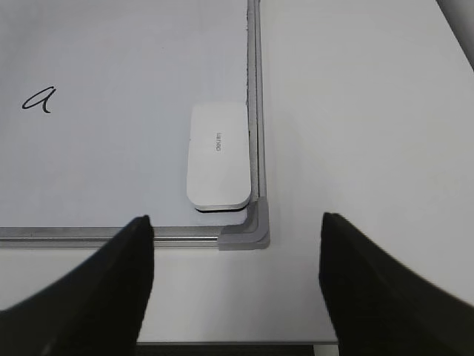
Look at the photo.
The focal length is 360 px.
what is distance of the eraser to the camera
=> 37.3 centimeters
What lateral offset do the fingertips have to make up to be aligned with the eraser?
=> Left 1.2 centimeters
